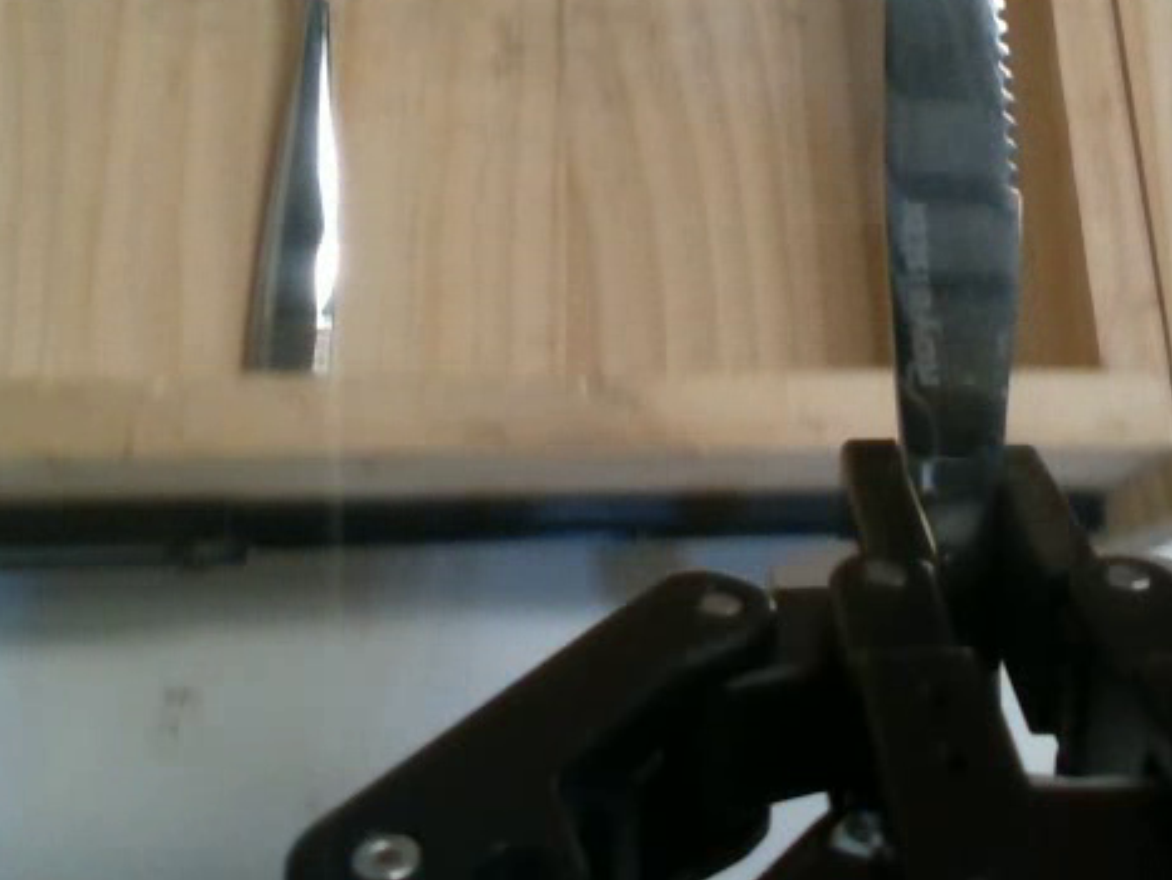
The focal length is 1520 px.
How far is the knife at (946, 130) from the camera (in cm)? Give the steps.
Actual size: about 1.4 cm
Edge pixels: (886, 130), (1012, 130)
Apparent size = 1012 - 886 = 126 px
Depth = focal length * actual size / apparent size = 1520 * 1.4 / 126 = 16.9 cm
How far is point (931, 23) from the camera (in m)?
0.170
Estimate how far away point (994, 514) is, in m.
0.167
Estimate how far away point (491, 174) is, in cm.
39.8
